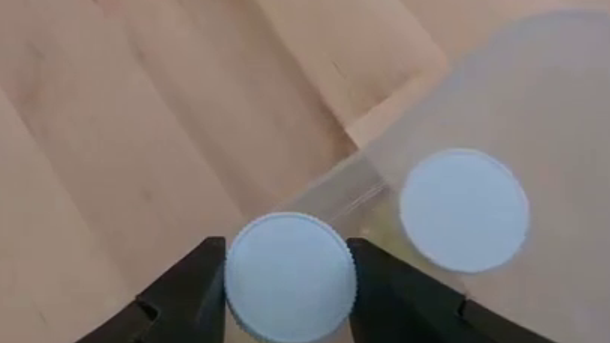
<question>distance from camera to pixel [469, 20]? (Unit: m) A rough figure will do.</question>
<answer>0.19 m</answer>
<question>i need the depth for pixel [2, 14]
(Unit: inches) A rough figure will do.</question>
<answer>7 in</answer>
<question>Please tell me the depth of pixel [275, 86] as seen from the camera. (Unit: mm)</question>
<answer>175 mm</answer>
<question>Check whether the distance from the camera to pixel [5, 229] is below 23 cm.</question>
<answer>yes</answer>
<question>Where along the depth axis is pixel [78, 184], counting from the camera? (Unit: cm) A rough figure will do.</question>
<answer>16 cm</answer>
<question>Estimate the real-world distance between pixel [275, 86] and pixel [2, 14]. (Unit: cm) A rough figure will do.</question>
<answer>11 cm</answer>
